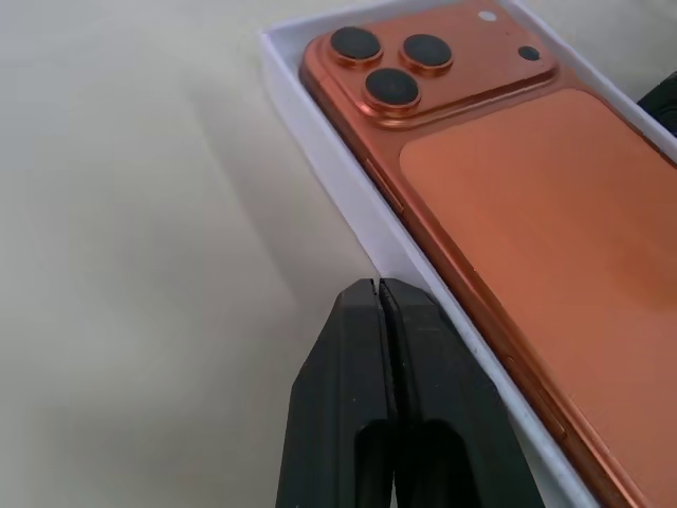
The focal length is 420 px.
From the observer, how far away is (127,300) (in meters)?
0.092

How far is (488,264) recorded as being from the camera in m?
0.083

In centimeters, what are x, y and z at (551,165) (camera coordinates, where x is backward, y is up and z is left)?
(-9.7, 2.2, -5.0)

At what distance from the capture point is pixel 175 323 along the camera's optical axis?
0.091 m

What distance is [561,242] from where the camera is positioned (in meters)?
0.088

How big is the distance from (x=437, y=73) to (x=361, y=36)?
22 mm

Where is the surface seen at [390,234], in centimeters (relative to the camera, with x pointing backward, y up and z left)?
(-9.1, 0.5, -1.1)

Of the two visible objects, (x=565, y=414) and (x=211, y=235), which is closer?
(x=565, y=414)

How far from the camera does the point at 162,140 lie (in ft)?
0.370

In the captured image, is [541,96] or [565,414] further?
[541,96]

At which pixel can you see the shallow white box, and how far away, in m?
(349, 201), 0.103 m

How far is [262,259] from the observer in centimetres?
10.2

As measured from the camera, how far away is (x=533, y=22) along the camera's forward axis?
0.419 ft

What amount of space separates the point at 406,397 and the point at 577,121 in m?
0.087

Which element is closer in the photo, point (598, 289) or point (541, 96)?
point (598, 289)

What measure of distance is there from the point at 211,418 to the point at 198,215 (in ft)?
0.160

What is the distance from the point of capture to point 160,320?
0.091 m
